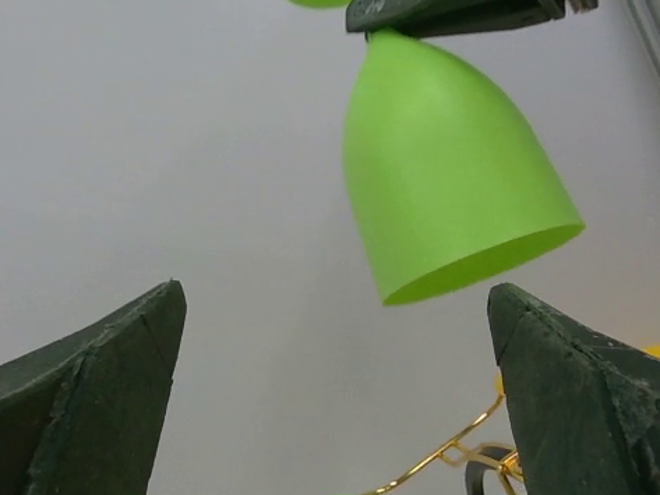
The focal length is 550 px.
[request] Depth estimate for the point at (11,236), please. A rough figure will do.
[reply] 61 cm from the camera.
[request] Checking: how far is the point at (373,162) from my camera right now? A rough figure will do.
[reply] 21 cm.
[request] dist the point at (373,162) to the point at (256,99)? A rough figure will do.
[reply] Around 49 cm.
[request] how far away is the point at (416,123) from the camera in this shot
A rough figure will do.
[reply] Approximately 20 cm.
